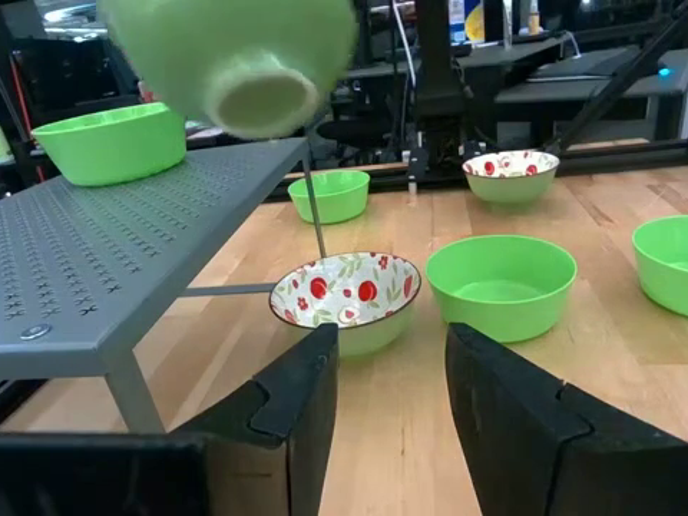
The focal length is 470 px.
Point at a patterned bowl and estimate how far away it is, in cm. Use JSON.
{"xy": [353, 288], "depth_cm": 42.7}
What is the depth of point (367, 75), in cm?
119.2
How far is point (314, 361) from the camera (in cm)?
8.1
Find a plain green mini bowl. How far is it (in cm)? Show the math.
Position in the image: (113, 145)
Edge pixels: (53, 158), (183, 132)
Size in pixels = √((183 - 53)² + (158 - 132)²) = 133 px
Actual size ≈ 10.0 cm
Depth = focal length · actual size / size in pixels = 470 · 10.0 / 133 = 35.3 cm
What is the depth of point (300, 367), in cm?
7.8
